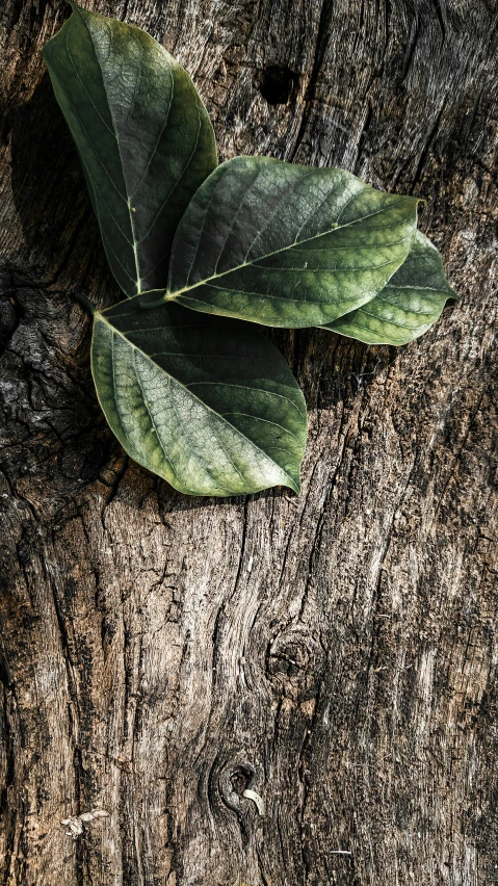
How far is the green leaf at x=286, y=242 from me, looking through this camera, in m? 0.262 metres.
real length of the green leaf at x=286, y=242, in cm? 7.9 centimetres.
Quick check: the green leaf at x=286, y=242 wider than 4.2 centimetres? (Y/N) Y.
